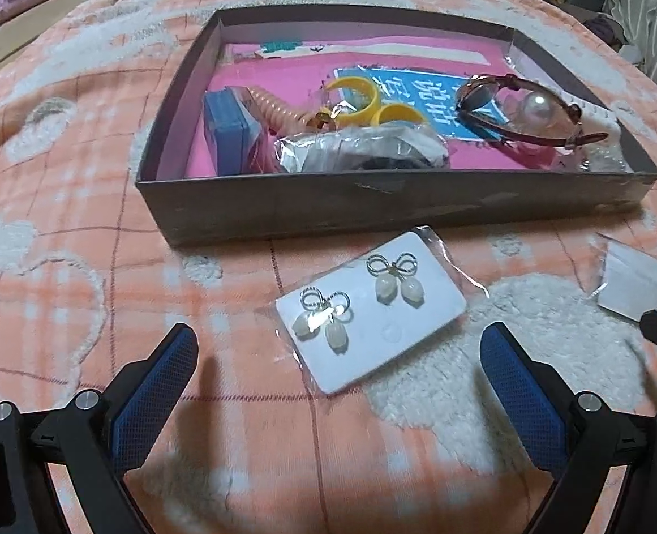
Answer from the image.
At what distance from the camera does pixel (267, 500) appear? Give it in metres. Roughly 0.102 metres
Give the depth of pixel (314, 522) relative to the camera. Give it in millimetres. Roughly 99 millimetres
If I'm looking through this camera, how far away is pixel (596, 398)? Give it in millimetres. Roughly 63 millimetres
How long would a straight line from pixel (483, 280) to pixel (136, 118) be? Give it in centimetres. Roughly 23.4 centimetres
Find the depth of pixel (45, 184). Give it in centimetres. Roughly 16.8 centimetres
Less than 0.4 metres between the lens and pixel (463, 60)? Yes
